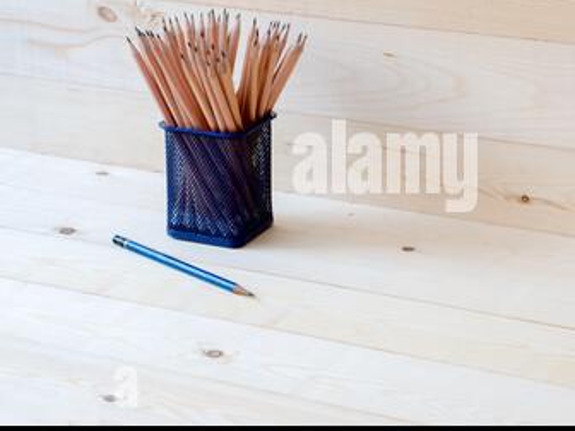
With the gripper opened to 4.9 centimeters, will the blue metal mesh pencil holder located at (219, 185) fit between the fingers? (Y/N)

N

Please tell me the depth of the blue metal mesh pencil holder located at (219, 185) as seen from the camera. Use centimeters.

189.9

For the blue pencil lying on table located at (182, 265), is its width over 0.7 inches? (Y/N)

N

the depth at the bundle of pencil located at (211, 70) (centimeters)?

184.6

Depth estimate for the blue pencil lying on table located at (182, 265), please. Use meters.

1.853

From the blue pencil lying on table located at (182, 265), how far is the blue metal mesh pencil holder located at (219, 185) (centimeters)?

8.7

